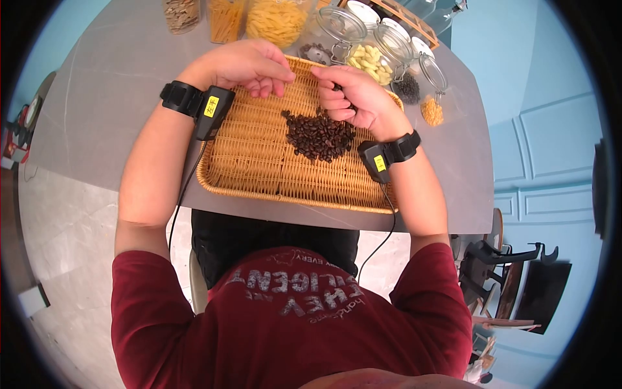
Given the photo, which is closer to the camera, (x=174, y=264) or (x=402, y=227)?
(x=402, y=227)

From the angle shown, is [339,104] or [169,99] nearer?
[169,99]

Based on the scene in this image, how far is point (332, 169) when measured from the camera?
1.136 ft

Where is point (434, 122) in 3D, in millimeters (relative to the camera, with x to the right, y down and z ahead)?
(356, -183, 434)

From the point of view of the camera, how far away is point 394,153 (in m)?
0.27

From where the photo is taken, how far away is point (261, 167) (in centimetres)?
30.9

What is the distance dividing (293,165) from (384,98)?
17.6 cm

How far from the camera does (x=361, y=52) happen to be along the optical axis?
0.35 m

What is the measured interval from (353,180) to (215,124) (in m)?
0.25

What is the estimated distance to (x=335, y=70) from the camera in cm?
23.7

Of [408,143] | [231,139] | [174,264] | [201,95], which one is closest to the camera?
[201,95]

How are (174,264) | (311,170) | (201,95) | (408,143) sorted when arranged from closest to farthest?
(201,95), (408,143), (311,170), (174,264)

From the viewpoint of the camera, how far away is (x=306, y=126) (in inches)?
12.79

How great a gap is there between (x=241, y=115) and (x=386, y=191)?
30.5 centimetres

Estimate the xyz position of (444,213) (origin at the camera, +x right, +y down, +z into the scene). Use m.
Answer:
(0.248, 0.043, 0.286)

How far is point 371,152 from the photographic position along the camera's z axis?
26.6cm

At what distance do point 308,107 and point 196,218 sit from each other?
39.2 cm

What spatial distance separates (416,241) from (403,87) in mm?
353

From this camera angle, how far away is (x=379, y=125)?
264 millimetres

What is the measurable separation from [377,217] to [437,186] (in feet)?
0.43

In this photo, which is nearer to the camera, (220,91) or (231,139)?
(220,91)

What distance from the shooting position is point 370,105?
24.6 cm

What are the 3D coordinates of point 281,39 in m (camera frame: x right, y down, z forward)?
(-0.041, -0.268, 0.282)
